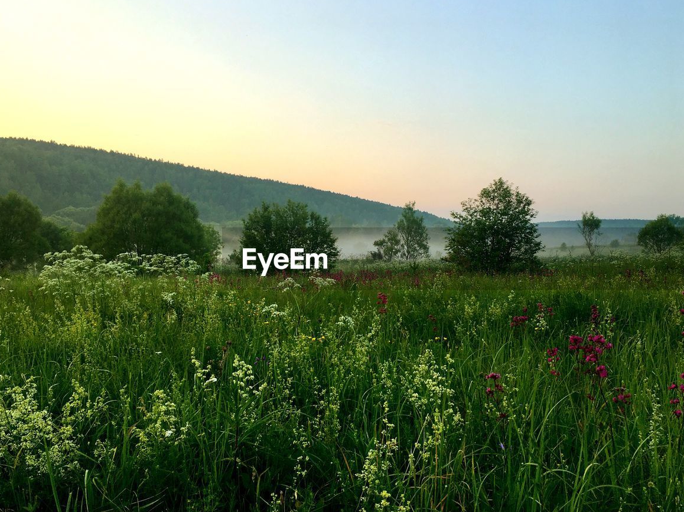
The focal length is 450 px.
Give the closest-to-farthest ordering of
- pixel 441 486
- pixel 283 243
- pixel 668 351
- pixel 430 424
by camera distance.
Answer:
pixel 441 486 → pixel 430 424 → pixel 668 351 → pixel 283 243

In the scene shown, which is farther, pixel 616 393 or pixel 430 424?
pixel 616 393

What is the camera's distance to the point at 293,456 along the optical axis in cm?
240

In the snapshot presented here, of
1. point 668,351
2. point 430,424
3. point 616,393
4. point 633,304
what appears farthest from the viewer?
point 633,304

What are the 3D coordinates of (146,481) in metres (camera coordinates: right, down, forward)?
(-0.94, 1.09, 2.14)

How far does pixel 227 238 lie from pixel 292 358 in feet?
109

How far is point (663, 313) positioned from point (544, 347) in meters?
2.74

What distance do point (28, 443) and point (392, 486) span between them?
171 cm

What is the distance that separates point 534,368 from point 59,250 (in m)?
77.2

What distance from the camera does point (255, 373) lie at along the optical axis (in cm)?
349

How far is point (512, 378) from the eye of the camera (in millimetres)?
2579

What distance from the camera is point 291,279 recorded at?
944cm

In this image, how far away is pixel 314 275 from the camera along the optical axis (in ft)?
41.0

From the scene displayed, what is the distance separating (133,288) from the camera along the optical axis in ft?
22.7

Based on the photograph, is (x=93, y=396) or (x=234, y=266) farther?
(x=234, y=266)

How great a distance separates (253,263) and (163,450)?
27.4m

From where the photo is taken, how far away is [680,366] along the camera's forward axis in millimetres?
3590

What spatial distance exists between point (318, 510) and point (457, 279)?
11969 millimetres

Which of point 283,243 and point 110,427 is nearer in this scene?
point 110,427

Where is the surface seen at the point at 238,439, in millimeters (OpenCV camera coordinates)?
(-536, 948, 2305)

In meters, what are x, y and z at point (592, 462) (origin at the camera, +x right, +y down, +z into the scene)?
(1.12, 0.93, 2.02)

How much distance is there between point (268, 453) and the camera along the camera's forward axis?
92.7 inches

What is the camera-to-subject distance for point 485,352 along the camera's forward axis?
404 centimetres
